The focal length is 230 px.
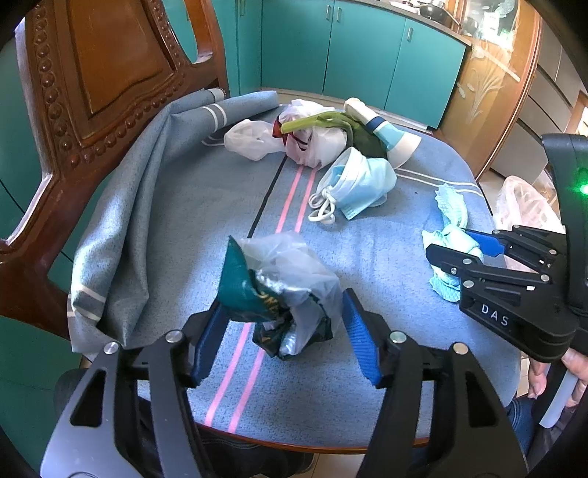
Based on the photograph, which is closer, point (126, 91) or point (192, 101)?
point (126, 91)

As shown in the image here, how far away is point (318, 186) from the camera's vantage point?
199mm

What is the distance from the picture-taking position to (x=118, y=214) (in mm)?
118

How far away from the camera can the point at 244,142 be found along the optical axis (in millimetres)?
205

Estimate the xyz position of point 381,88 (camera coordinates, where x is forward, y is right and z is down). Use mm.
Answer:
(1120, 616, -948)

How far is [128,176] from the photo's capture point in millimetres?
131

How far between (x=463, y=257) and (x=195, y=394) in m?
0.197

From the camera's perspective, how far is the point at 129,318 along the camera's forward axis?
106 millimetres

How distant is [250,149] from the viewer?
0.697 feet

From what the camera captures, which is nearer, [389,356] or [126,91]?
[389,356]

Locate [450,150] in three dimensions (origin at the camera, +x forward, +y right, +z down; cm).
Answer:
(26.5, 26.0, -13.5)

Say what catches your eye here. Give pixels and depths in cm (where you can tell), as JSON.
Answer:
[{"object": "carved wooden chair", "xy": [110, 55]}, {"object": "blue-clothed table", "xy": [205, 206], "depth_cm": 19.5}]

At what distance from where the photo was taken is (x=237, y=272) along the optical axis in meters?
0.088

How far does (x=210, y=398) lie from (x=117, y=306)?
8.0 cm

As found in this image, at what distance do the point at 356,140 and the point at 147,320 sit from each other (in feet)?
0.784

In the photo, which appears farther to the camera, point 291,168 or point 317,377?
point 291,168

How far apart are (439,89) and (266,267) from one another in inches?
64.79

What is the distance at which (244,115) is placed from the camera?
0.253 m
